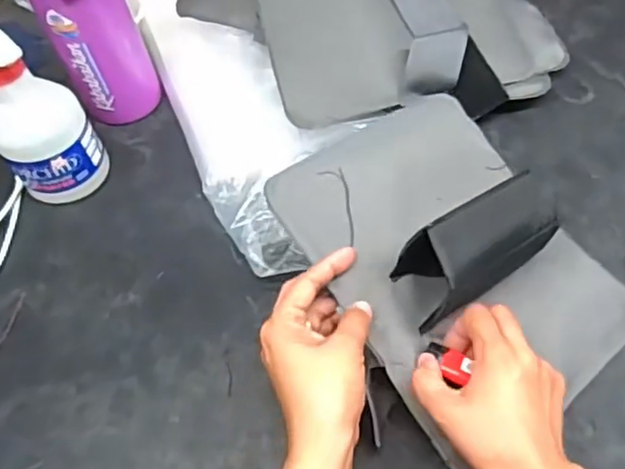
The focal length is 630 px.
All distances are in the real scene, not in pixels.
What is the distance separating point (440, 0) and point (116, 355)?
451 millimetres

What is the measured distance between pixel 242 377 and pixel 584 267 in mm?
299

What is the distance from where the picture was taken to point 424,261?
431mm

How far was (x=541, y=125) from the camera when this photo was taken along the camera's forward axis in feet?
2.05

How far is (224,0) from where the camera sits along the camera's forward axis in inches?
26.32

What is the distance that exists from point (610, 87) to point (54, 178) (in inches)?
22.07

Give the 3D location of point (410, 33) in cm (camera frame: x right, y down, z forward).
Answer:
(9.9, -20.2, 62.0)

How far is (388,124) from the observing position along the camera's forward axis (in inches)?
20.09

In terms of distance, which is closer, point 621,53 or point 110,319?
point 110,319

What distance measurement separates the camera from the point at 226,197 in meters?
0.59

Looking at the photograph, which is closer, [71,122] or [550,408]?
[550,408]

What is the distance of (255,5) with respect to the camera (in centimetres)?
63.9

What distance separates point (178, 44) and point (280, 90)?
0.15 metres

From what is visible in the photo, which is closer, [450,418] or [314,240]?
[450,418]

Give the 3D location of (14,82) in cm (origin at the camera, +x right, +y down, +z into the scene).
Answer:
(-24.7, -12.8, 55.3)

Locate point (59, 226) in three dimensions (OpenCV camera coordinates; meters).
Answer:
(-0.235, -0.009, 0.622)

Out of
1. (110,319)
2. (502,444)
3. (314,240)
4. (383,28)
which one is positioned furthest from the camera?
(383,28)

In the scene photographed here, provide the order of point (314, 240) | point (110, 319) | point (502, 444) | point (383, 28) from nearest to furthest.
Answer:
point (502, 444) < point (314, 240) < point (110, 319) < point (383, 28)

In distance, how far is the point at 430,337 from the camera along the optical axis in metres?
0.45

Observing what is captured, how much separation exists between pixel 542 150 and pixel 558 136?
0.101 ft

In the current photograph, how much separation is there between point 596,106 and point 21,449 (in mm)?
604

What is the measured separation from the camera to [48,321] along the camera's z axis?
0.57 m

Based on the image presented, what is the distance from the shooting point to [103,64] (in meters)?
0.62
